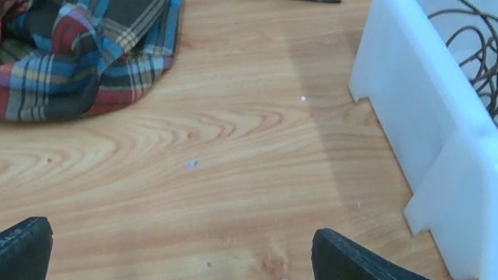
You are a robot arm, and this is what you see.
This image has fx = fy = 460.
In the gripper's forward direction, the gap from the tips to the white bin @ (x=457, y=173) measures 4 cm.
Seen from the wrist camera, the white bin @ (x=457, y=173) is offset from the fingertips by 11 cm to the right.
